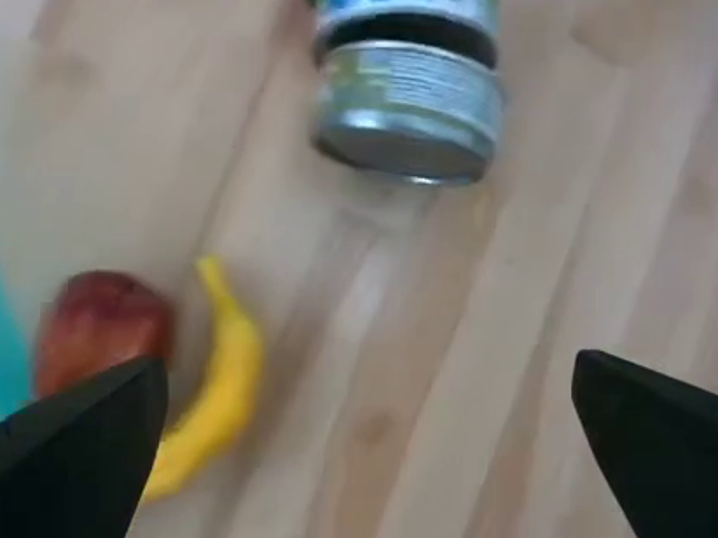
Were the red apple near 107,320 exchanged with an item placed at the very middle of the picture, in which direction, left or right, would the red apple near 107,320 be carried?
right
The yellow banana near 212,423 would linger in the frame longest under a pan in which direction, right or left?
left
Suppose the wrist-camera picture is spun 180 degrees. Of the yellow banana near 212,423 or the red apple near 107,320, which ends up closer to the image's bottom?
the red apple
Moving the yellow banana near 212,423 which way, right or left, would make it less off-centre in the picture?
right
